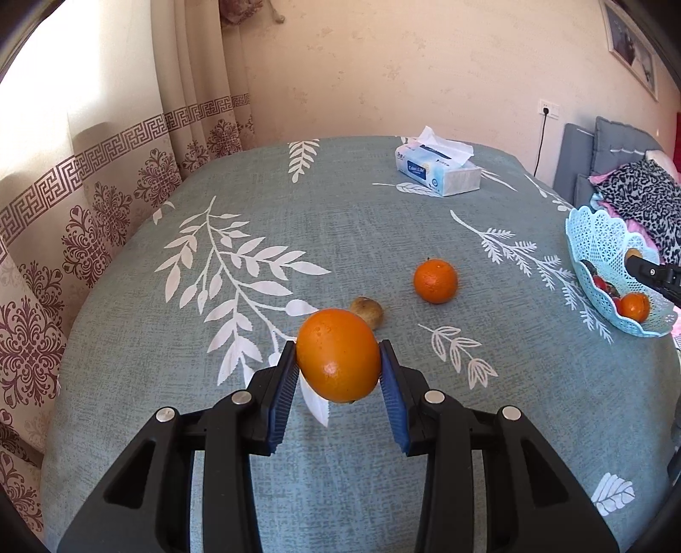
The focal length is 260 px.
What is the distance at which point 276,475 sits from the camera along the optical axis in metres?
0.13

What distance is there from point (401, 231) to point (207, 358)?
0.805 ft

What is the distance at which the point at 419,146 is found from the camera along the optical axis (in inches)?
15.47

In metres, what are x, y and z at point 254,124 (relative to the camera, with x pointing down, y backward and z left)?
(-0.689, -0.966, 0.368)

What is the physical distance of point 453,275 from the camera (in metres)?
0.21

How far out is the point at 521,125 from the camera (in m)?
0.94

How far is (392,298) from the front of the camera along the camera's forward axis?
0.23 metres

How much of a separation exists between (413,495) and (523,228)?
1.149 ft

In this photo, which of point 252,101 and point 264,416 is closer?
point 264,416

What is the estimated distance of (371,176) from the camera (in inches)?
16.16

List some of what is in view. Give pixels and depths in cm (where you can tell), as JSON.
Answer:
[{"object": "tissue box", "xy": [440, 172], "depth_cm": 33.4}, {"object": "pale blue lattice fruit basket", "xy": [596, 238]}, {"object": "small kiwi", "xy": [368, 312]}, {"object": "mandarin", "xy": [436, 280], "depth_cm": 20.6}]

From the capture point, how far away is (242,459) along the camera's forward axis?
0.05 metres

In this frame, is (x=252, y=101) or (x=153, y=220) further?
(x=252, y=101)

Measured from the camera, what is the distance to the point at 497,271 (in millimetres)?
243

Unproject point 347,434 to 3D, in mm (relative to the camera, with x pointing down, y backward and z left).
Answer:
(99, -148, -6)

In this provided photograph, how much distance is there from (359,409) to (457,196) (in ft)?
1.10

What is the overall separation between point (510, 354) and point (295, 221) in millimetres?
277

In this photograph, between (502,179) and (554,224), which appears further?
(502,179)
